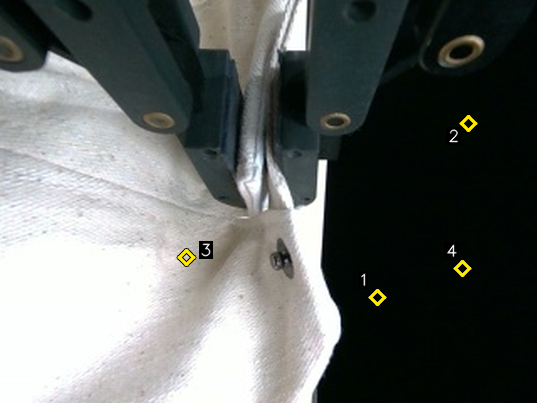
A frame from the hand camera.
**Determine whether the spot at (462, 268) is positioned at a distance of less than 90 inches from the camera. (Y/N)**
Y

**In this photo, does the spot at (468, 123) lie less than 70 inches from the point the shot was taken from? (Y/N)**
Y

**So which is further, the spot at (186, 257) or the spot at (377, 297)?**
spot at (377, 297)

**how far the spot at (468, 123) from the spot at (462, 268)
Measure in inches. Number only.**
16.8

